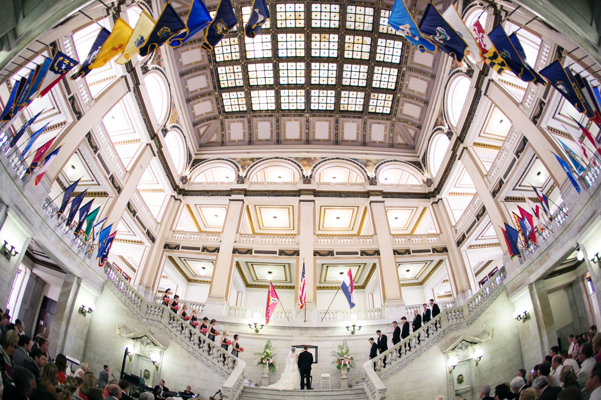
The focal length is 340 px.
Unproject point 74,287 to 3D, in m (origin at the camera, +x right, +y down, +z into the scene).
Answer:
(-7.53, 2.93, 11.41)

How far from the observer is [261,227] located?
23.8m

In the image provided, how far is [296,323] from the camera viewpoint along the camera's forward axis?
15.3 meters

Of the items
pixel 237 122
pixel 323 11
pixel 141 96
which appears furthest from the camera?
pixel 237 122

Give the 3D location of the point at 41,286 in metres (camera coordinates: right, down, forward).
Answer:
(-10.56, 3.54, 13.95)

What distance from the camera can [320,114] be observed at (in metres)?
23.3

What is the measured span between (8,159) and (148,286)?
1022 centimetres

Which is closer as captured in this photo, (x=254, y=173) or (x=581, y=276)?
(x=581, y=276)

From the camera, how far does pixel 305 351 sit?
1035cm

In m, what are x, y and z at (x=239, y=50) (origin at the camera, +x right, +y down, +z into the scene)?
(-3.77, -9.15, 20.93)

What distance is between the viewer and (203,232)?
1922 centimetres

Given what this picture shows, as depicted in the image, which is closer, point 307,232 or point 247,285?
point 307,232

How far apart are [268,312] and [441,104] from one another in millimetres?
15321

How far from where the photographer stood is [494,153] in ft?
59.7

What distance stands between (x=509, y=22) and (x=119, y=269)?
2414 cm

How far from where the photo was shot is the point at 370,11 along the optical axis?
19749 millimetres

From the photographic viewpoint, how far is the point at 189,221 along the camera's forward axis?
2376cm

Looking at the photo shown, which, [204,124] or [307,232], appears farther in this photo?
[204,124]

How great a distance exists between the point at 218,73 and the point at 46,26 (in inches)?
594

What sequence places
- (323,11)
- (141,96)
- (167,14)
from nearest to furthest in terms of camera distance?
(167,14)
(141,96)
(323,11)

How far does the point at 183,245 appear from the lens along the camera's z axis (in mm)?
19083

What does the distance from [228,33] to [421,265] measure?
17.9 meters

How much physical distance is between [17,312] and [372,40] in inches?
860
